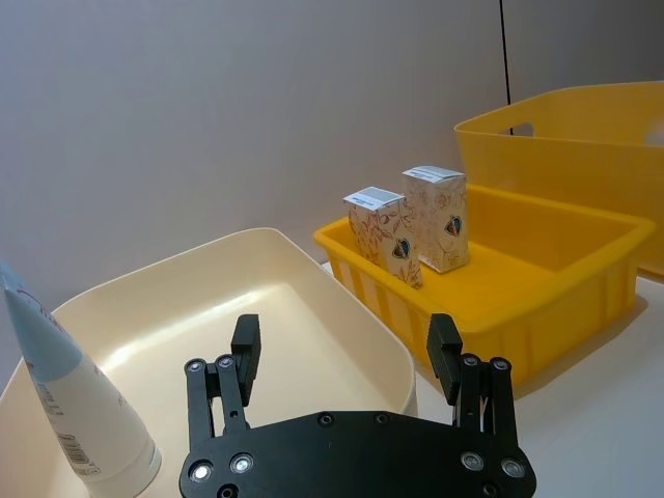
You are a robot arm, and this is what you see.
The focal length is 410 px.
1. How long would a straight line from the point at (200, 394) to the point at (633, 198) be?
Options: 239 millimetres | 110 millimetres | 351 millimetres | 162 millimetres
351 millimetres
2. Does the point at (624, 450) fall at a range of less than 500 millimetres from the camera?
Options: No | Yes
Yes
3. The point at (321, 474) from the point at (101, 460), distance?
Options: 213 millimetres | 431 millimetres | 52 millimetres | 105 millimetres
213 millimetres
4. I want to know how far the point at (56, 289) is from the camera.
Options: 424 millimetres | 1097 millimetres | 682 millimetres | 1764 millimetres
424 millimetres
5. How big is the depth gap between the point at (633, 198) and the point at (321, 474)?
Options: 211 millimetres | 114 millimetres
211 millimetres
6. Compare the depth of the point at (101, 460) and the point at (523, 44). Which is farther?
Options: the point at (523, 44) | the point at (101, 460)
the point at (523, 44)
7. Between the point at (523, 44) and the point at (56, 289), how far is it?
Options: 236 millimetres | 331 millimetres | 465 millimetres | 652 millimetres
652 millimetres
